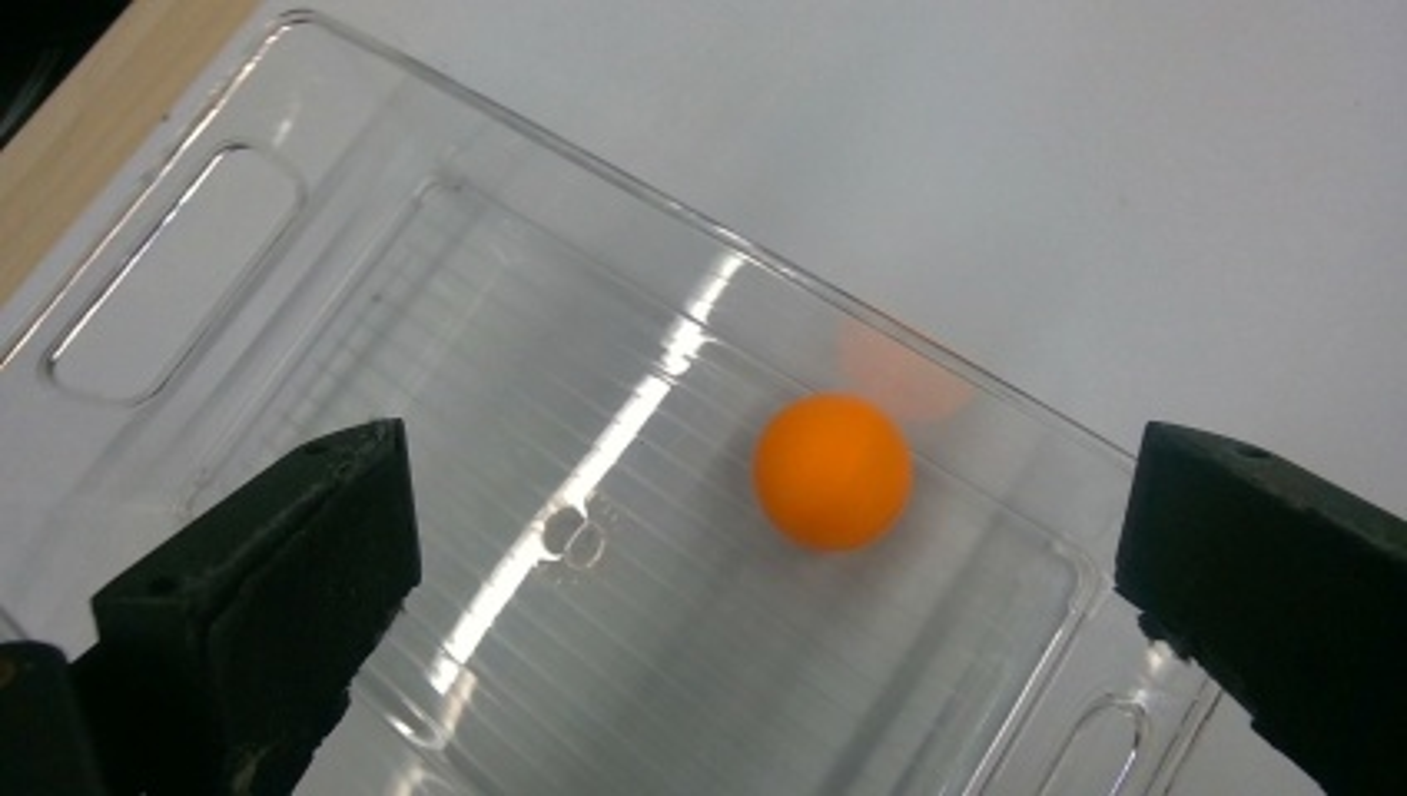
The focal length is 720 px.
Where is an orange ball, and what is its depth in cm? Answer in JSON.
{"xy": [834, 472], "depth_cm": 17.3}
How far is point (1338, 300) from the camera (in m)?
0.20
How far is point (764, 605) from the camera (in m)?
0.21
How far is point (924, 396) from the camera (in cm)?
21.5
